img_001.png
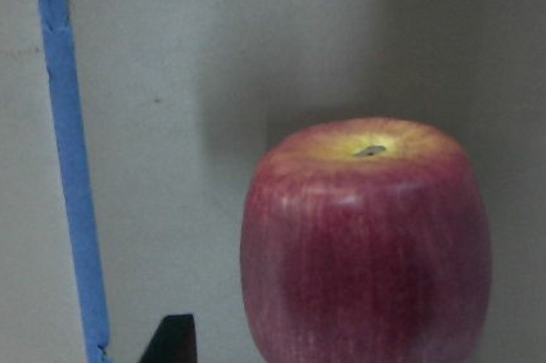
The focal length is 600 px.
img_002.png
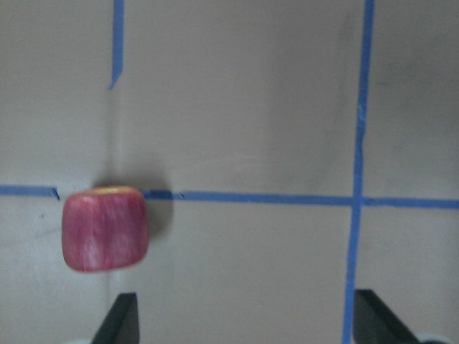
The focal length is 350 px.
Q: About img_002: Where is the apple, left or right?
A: left
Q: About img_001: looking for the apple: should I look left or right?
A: right
